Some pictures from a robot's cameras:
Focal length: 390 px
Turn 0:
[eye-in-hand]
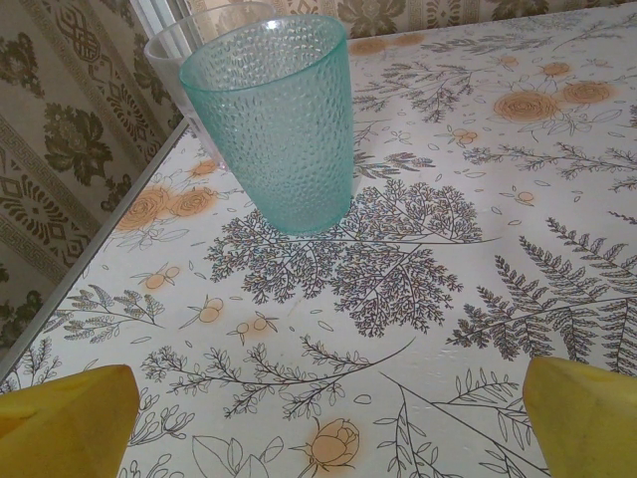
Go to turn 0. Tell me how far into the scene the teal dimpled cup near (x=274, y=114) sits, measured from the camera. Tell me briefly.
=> The teal dimpled cup near (x=274, y=114) sits about 15.7 cm away.
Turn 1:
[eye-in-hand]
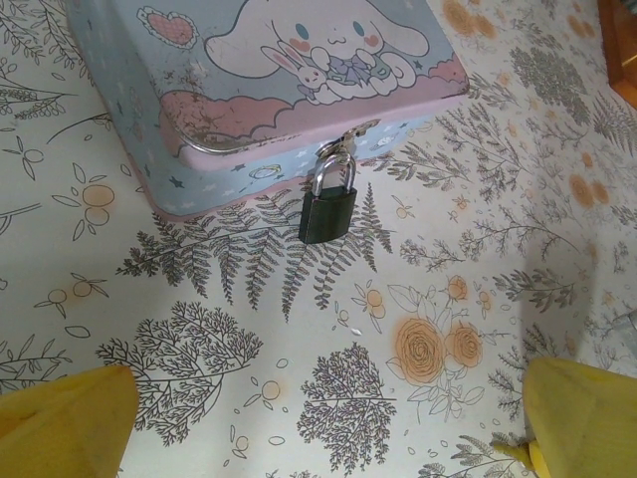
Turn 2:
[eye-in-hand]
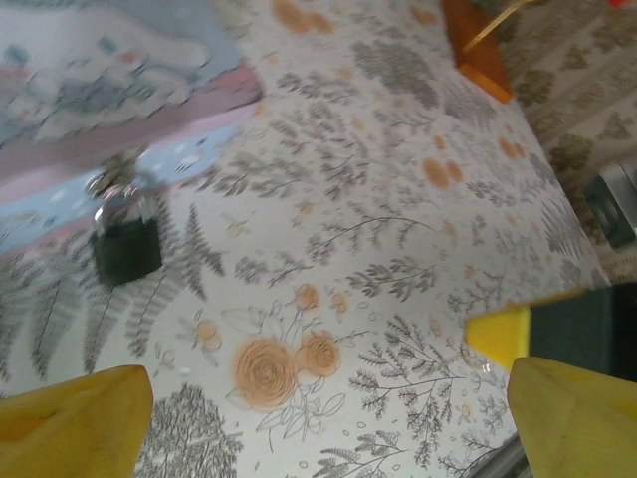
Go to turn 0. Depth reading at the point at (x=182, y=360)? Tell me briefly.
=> It's about 18.8 cm away.
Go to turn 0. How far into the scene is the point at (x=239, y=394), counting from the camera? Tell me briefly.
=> Maybe 17.0 cm.
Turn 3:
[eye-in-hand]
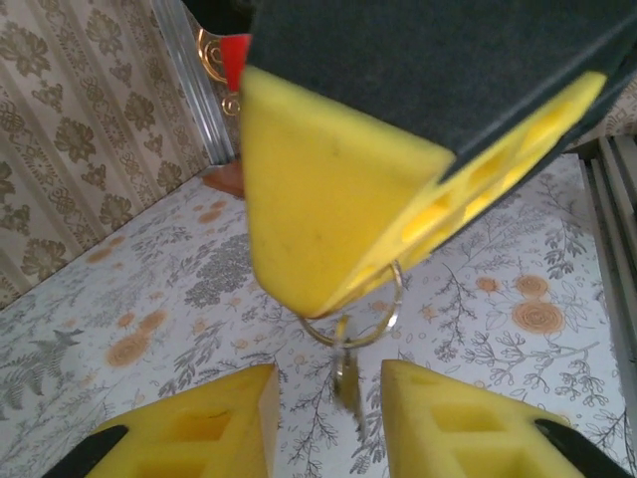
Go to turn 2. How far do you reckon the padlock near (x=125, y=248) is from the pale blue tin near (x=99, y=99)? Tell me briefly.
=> About 6.8 cm.
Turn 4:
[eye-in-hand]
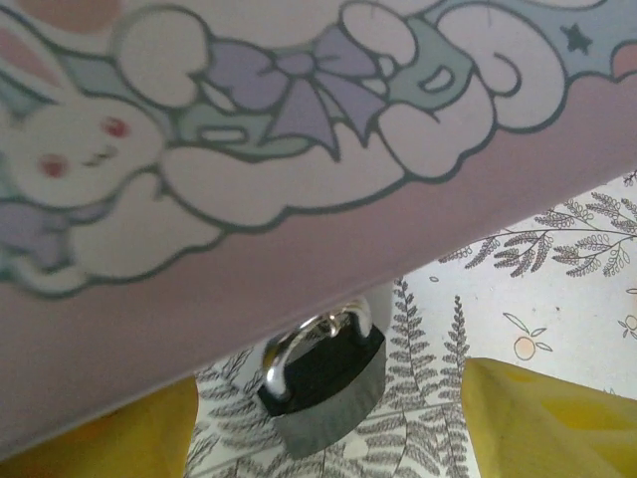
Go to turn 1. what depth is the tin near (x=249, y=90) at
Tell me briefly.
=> Roughly 14.2 cm.
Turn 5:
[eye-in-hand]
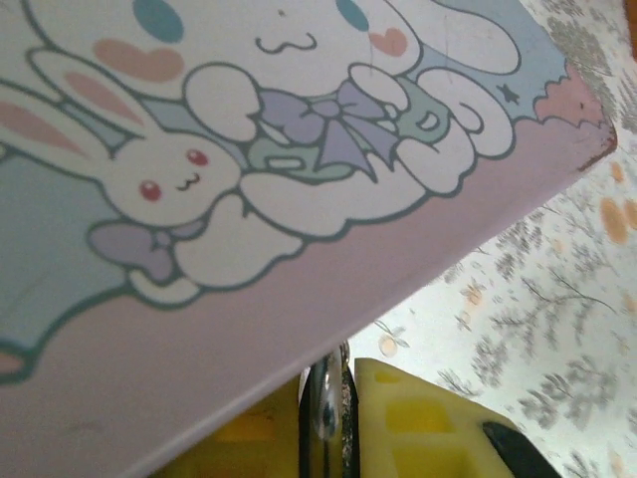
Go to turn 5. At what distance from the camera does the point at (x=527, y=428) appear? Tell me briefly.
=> 19.8 cm or so.
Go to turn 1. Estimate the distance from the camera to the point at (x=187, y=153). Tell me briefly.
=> About 12.7 cm.
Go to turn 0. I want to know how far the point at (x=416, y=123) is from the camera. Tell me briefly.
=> 28.0 cm.
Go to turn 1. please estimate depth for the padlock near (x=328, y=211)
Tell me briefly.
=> The depth is 20.6 cm.
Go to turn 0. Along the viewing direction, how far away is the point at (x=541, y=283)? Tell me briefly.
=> It's roughly 17.7 cm from the lens.
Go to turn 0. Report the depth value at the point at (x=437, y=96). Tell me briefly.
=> Estimated at 29.9 cm.
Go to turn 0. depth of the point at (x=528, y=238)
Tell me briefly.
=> I'd estimate 19.4 cm.
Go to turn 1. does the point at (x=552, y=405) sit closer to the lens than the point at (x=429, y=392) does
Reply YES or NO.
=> YES.
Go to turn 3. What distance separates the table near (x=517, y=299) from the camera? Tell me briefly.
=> The depth is 35.1 cm.
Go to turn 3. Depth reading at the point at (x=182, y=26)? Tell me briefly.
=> The camera is 76.1 cm from the point at (x=182, y=26).
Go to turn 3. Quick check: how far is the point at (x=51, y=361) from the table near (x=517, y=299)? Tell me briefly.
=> Approximately 48.4 cm.
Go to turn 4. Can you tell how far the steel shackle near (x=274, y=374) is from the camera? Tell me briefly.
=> About 9.8 cm from the camera.
